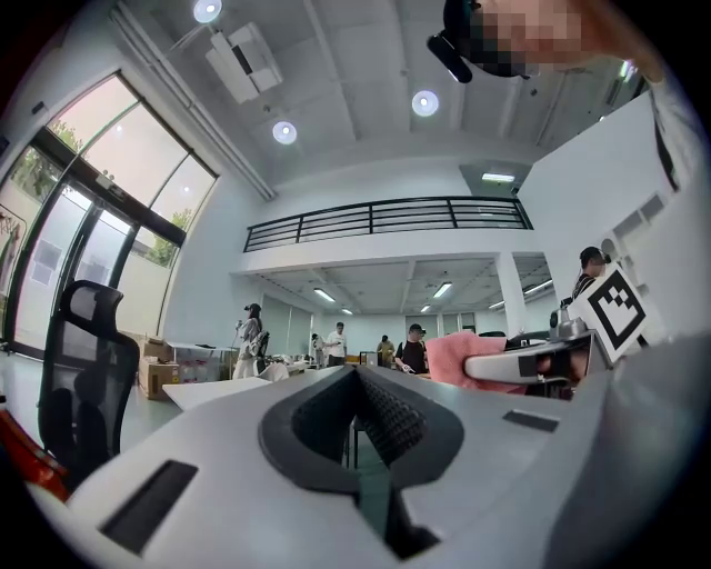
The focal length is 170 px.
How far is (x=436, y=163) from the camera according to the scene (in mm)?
3264

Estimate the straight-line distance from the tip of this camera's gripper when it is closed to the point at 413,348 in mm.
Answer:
2789

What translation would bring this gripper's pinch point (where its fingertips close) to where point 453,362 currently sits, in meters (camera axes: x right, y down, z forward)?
(0.102, 0.032, 0.050)

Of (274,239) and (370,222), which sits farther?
(274,239)

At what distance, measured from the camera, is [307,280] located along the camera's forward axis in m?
4.45

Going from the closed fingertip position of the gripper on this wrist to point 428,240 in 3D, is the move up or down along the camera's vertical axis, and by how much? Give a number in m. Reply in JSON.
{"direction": "up", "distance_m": 0.776}

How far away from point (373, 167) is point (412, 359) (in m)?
4.23

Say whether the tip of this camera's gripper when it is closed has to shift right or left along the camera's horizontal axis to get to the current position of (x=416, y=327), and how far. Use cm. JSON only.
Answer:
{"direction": "right", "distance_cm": 101.0}

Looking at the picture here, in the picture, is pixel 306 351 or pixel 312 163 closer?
pixel 312 163

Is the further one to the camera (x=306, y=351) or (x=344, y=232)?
(x=306, y=351)

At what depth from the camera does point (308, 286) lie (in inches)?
193.13

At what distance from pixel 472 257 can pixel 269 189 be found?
5.09 meters

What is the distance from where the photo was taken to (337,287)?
16.180 ft

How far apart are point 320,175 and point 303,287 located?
319.7 cm

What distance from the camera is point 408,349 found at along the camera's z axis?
101.19 inches

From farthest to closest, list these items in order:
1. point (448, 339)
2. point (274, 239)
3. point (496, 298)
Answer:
1. point (496, 298)
2. point (274, 239)
3. point (448, 339)

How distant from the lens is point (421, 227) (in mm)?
2893

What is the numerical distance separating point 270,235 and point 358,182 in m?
2.39

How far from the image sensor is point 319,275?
3607mm

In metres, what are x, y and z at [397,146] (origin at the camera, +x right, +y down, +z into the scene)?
(1.098, -3.551, 3.504)

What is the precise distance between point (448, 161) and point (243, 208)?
17.195 feet

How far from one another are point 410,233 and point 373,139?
10.965 ft

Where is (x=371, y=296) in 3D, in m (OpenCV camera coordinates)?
(0.587, 0.374, 5.603)

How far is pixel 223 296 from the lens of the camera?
3.20 metres

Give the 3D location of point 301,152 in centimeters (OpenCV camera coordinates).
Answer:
(-148.7, -375.9, 393.5)

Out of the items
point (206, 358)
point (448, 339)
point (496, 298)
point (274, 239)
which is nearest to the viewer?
point (448, 339)

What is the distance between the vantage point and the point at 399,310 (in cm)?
683.8
